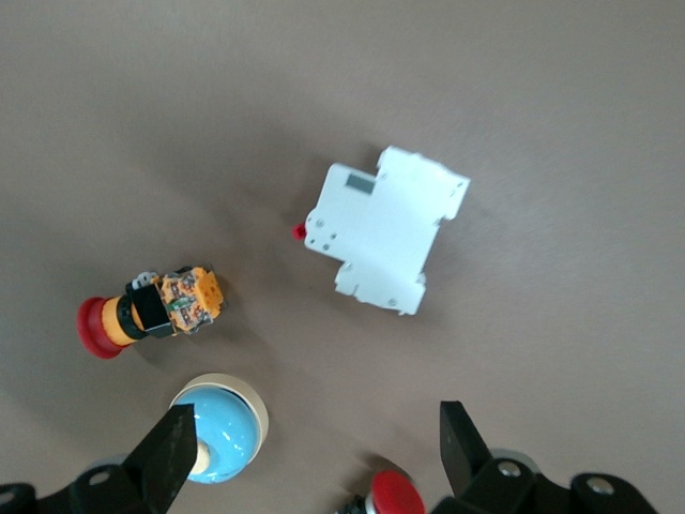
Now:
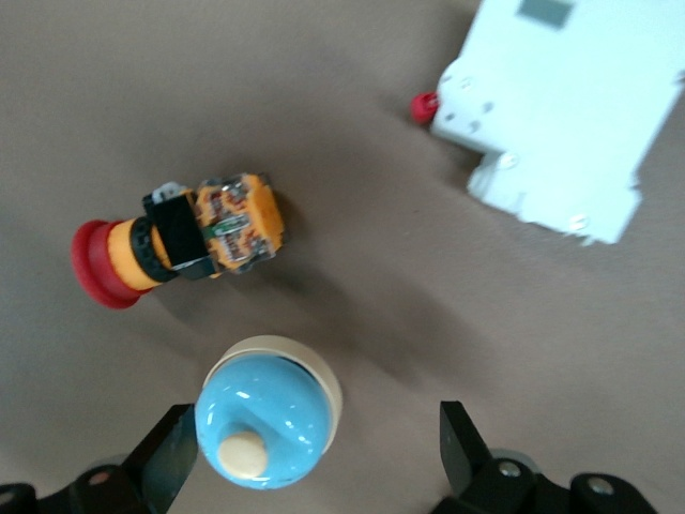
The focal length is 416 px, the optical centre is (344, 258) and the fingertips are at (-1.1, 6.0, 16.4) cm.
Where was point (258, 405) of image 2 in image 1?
[206, 423]
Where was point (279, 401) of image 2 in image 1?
[221, 420]
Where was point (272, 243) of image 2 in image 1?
[211, 313]
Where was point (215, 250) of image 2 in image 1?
[174, 318]
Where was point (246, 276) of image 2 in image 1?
[198, 332]
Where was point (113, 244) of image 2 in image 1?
[105, 314]
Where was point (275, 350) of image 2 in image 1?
[218, 384]
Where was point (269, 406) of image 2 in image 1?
[213, 423]
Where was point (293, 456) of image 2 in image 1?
[230, 458]
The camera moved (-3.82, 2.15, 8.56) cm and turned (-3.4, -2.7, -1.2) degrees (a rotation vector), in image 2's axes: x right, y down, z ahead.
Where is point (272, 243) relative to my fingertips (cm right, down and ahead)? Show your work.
In image 1: (211, 313)
Lens distortion: small
Without the rotation = (211, 313) rotated by (3.4, 2.7, 1.2) degrees = (232, 285)
Parallax in y = 285 − 243 = 42 px
Pixels from centre = 285 − 258 = 27 px
Depth = (focal length × move down − pixels from centre × move ahead) / parallax = (416 × 2.15 − 27 × 8.56) / 42 = (894.4 − 231.12) / 42 = 663.28 / 42 = 15.8 cm
Right of the camera = (x − centre x) × depth / focal length = (272 − 344) × 15.8 / 416 = -2.7 cm
Down from the camera = (y − centre y) × depth / focal length = (243 − 258) × 15.8 / 416 = -0.6 cm
From the fingertips = (right, down, depth) − fingertips = (-2.7, -0.6, 15.8) − (-1.1, 6.0, 16.4) = (-1.6, -6.6, -0.6) cm
Is that point where the fingertips would close? no
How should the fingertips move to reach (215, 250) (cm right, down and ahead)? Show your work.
In image 1: (174, 318)
Lens distortion: small
Without the rotation = (174, 318) rotated by (3.4, 2.7, 1.2) degrees = (197, 289)
Parallax in y = 289 − 250 = 39 px
Pixels from centre = 289 − 258 = 31 px
Depth = (focal length × move down − pixels from centre × move ahead) / parallax = (416 × 2.15 − 31 × 8.56) / 39 = (894.4 − 265.36) / 39 = 629.04 / 39 = 16.1 cm
Right of the camera = (x − centre x) × depth / focal length = (215 − 344) × 16.1 / 416 = -5.0 cm
Down from the camera = (y − centre y) × depth / focal length = (250 − 258) × 16.1 / 416 = -0.3 cm
From the fingertips = (right, down, depth) − fingertips = (-5.0, -0.3, 16.1) − (-1.1, 6.0, 16.4) = (-3.9, -6.3, -0.3) cm
Is that point where the fingertips would close? no
